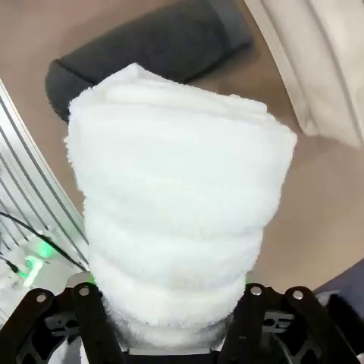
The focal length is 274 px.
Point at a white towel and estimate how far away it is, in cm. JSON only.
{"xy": [170, 197], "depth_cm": 7.4}
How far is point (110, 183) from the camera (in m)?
0.076
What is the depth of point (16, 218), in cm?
50.5
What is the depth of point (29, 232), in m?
0.511
